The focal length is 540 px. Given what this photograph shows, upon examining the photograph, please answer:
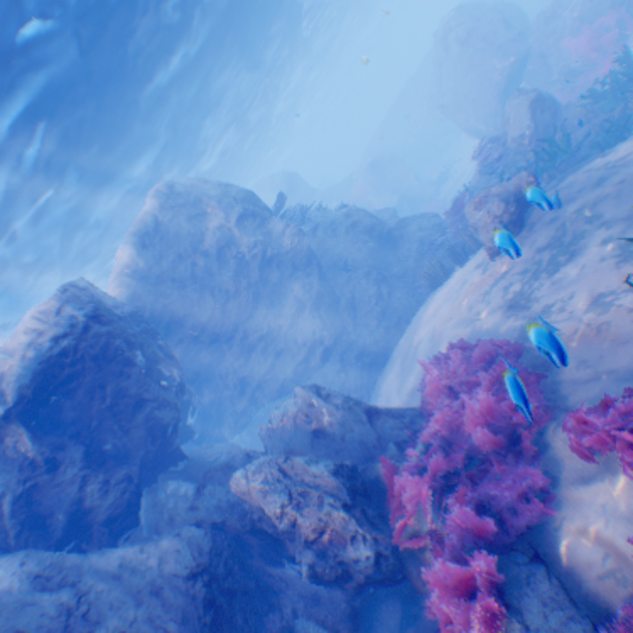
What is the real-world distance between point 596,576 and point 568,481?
2.97 ft

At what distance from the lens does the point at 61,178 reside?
16383mm

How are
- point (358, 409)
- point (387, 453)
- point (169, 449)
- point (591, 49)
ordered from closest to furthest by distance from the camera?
point (387, 453) → point (358, 409) → point (169, 449) → point (591, 49)

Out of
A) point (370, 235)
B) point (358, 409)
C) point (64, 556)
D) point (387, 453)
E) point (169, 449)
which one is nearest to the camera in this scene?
point (64, 556)

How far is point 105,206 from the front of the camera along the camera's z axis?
2166cm

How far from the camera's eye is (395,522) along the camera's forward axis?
22.6 feet

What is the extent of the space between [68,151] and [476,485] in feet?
48.8

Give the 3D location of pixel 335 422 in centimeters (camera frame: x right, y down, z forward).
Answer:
(28, 178, 940)

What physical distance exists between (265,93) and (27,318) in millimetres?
29641

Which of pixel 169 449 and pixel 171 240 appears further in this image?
pixel 171 240

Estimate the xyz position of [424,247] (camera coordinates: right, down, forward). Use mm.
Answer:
(3408, -2284, 17554)

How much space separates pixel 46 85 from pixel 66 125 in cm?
220

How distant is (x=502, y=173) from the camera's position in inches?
617

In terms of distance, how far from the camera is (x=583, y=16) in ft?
65.9

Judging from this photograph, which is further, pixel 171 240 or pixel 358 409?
pixel 171 240

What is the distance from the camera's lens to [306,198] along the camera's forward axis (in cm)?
3747

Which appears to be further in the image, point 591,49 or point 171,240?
point 591,49

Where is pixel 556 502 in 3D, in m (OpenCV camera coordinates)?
(2.42, 1.87, 5.86)

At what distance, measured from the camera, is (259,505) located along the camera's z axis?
25.9ft

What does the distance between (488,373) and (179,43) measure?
16091 millimetres

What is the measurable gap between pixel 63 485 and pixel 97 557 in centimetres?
155

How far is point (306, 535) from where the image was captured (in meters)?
7.26

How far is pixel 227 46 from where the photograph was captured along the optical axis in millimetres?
21993
